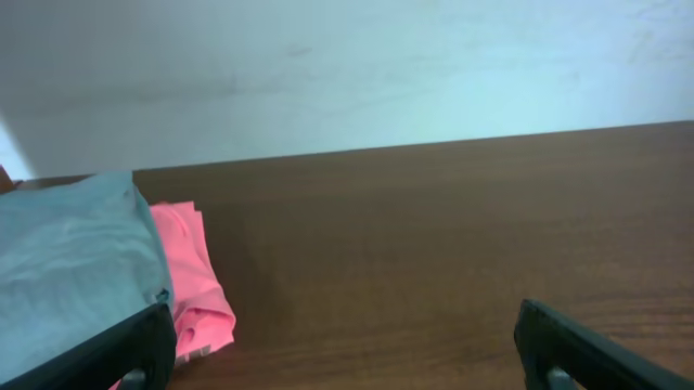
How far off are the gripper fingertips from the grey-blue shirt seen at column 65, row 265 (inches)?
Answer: 9.7 in
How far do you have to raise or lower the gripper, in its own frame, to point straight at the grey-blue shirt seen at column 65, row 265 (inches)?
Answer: down 3.1 in
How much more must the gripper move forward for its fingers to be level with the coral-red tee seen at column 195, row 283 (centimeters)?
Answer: 16.5 cm
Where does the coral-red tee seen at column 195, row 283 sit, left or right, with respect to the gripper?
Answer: left
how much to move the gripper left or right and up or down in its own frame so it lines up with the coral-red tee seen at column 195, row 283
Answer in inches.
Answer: left 5.1 in / down 5.0 in
